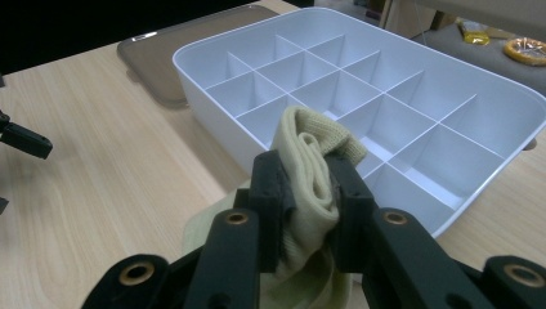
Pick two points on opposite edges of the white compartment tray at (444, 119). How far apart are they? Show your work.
Real size ≈ 33.0 cm
Edge pixels: (182, 48), (497, 172)
Size in pixels = sqrt((497 - 182)^2 + (172 - 48)^2) = 339 px
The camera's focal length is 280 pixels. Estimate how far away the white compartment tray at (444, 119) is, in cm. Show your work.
Distance from the camera = focal length * real size / size in pixels = 280 * 33.0 / 339 = 27.3 cm
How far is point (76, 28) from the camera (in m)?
0.55
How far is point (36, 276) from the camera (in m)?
0.23
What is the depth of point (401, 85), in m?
0.32
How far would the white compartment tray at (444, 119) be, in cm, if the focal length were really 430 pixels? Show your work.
Distance from the camera = focal length * real size / size in pixels = 430 * 33.0 / 339 = 41.9 cm
